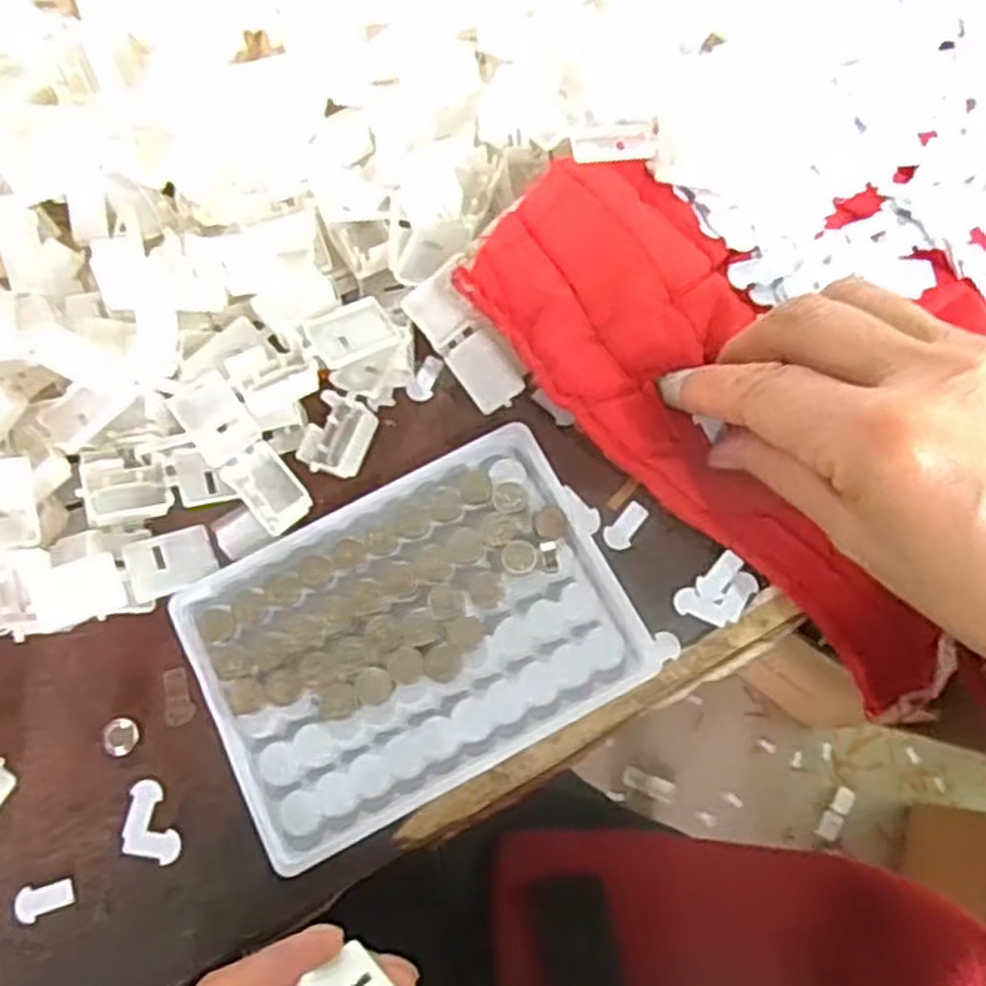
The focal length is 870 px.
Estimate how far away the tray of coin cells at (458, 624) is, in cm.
27.4
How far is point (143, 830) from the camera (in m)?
0.262
